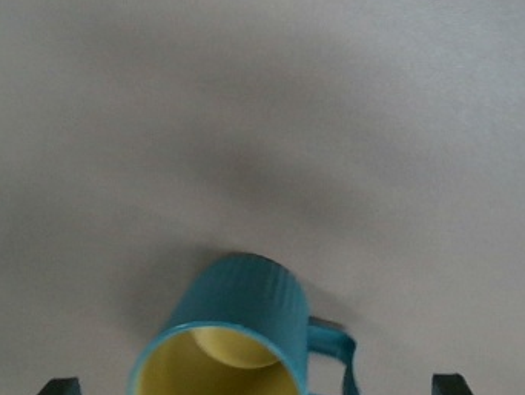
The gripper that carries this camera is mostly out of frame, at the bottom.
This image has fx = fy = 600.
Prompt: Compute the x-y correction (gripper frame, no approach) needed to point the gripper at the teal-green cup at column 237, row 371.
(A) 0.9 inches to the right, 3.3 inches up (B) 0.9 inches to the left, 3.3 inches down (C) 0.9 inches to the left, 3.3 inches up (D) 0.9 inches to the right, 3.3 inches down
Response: (B)

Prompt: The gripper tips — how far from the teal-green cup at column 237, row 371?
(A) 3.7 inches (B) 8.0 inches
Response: (B)

